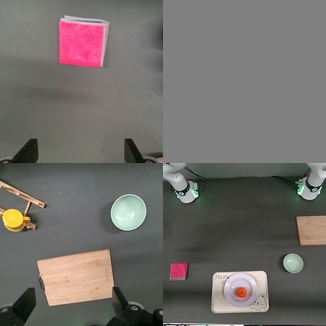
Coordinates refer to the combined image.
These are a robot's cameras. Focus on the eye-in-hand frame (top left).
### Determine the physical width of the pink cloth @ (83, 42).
4.9 inches

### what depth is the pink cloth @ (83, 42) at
15.3 inches

